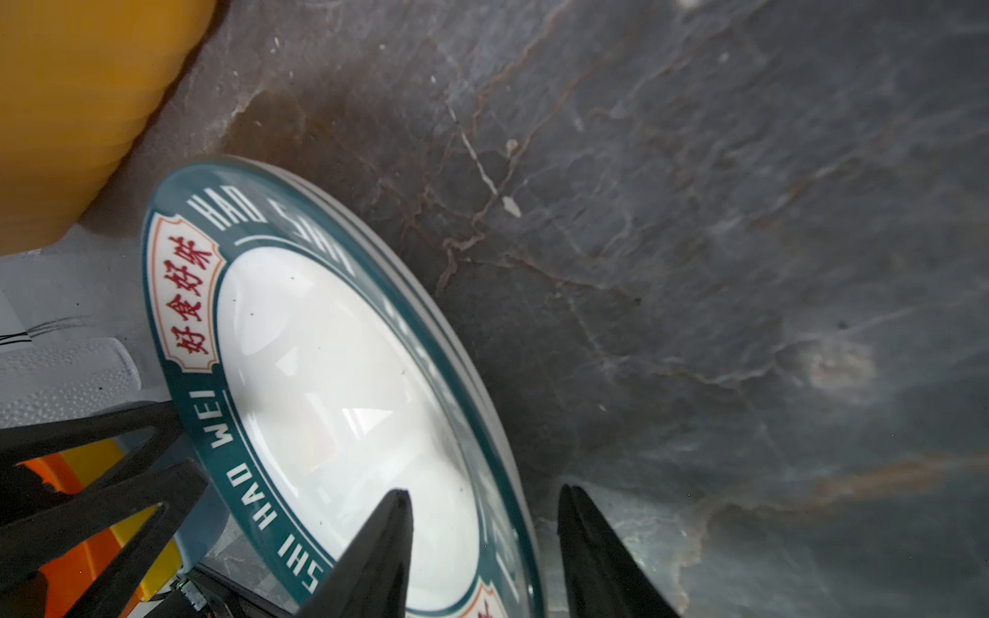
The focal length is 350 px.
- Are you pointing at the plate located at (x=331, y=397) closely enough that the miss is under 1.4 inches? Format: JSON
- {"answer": false}
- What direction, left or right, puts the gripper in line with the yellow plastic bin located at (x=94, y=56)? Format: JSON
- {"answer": "left"}
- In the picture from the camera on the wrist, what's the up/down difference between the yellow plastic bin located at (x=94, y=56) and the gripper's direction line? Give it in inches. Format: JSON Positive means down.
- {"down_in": -4.0}
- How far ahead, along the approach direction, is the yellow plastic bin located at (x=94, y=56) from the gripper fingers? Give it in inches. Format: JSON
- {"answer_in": 2.3}
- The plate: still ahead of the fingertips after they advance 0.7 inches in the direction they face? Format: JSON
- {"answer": true}
